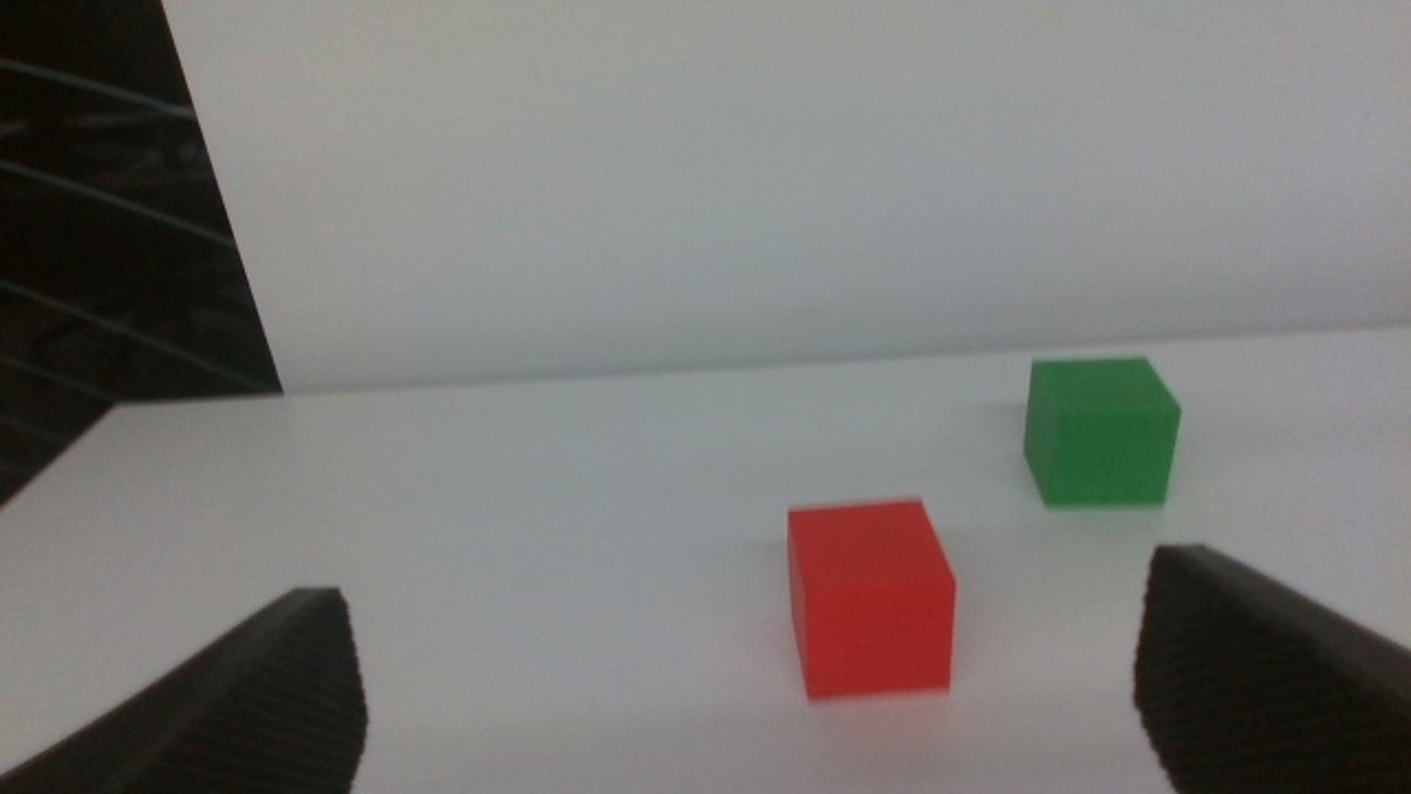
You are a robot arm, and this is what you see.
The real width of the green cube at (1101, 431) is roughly 6.4 centimetres.
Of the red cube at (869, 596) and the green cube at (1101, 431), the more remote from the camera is the green cube.
